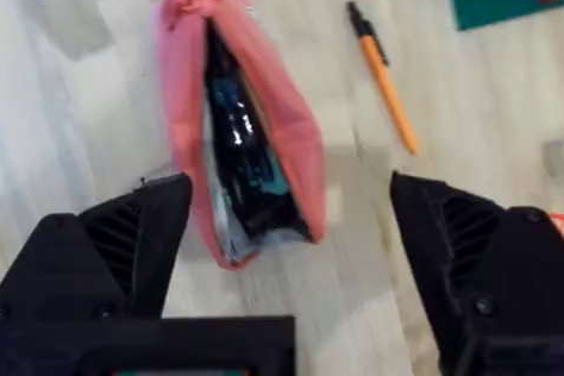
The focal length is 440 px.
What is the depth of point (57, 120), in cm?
36.2
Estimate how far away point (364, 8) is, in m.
0.38
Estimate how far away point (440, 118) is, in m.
0.40
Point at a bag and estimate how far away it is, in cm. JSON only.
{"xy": [249, 150], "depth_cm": 34.6}
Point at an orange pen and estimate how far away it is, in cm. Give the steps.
Position in the image: (384, 80)
Endpoints: (352, 1), (415, 154)
Apparent size = sqrt((415 - 352)**2 + (154 - 1)**2) = 165 px
True size ~ 14.5 cm
Depth = focal length * true size / apparent size = 440 * 14.5 / 165 = 38.7 cm
